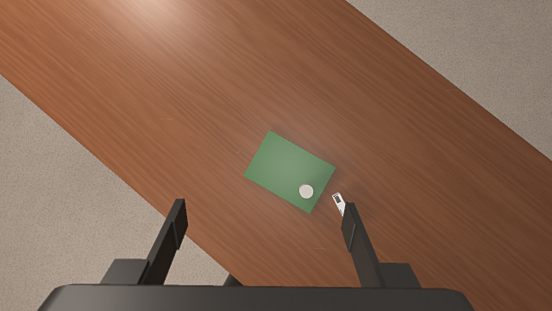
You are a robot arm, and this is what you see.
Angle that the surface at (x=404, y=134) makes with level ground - 0 degrees
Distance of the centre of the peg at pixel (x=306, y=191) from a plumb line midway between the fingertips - 4.7 cm
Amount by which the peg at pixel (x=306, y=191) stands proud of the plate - 2.9 cm
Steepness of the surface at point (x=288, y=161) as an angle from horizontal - 0 degrees
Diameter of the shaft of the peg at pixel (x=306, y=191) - 2.3 cm
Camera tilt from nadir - 3 degrees
